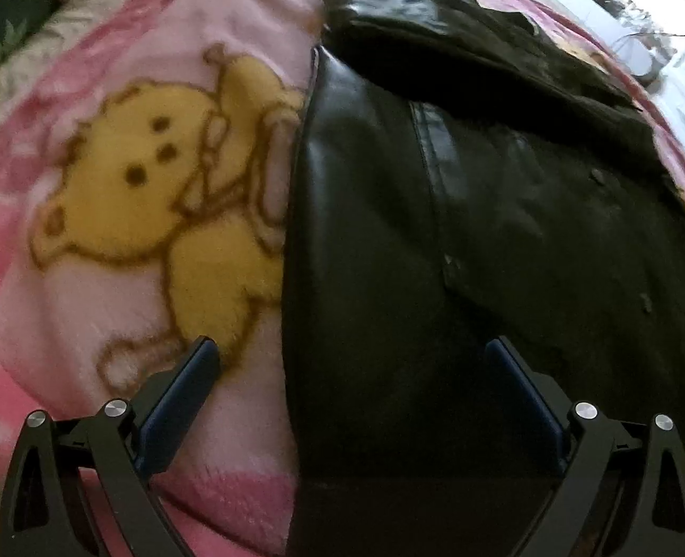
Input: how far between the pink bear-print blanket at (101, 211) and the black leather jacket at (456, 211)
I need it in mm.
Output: ~165 millimeters.
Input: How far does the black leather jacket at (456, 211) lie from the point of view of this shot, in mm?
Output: ~141 millimeters.
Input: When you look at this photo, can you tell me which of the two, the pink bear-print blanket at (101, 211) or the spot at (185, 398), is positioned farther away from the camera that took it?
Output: The pink bear-print blanket at (101, 211).
